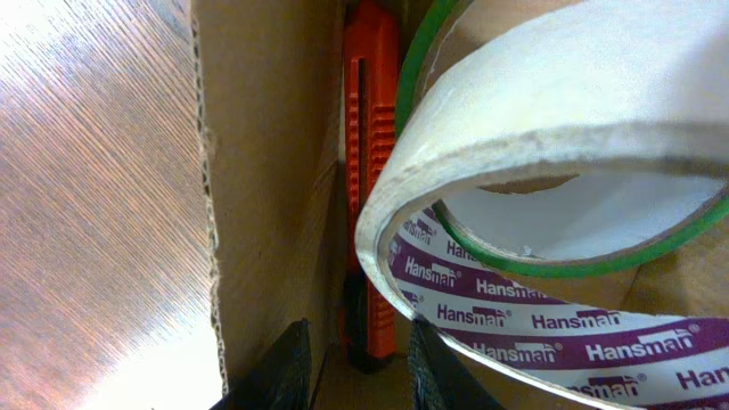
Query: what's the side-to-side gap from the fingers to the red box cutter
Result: Right by 3 millimeters
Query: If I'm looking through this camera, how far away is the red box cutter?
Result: Approximately 122 millimeters
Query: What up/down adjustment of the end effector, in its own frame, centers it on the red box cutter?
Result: Up by 72 millimeters
